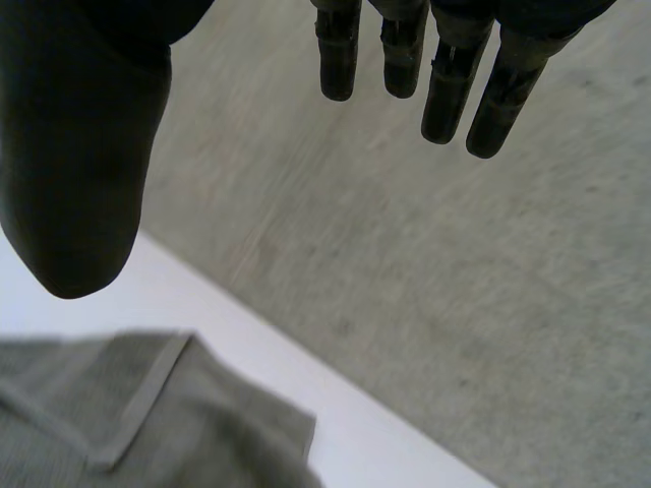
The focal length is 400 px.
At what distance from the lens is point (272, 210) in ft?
2.23

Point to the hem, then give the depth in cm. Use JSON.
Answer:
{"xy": [151, 390], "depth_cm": 42.4}

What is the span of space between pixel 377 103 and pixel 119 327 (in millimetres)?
484

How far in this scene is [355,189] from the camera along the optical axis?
0.64 m

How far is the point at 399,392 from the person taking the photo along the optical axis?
2.100 ft

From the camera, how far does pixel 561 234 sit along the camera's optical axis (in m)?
0.57

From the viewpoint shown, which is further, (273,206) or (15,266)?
(273,206)

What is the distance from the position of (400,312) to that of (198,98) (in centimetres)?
50.5

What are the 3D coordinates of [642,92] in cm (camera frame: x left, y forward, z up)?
(-42.9, 53.2, 19.9)

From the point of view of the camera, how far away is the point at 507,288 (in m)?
0.59

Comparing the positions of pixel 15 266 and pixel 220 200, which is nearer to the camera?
pixel 15 266

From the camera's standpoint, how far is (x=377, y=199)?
633 mm

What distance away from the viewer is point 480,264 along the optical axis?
0.60 m

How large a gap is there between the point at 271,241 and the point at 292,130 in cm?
18.8

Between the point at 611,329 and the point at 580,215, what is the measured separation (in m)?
0.17

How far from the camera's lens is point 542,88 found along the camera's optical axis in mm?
562

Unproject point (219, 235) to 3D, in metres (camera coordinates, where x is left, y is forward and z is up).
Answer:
(0.181, 0.709, 0.009)
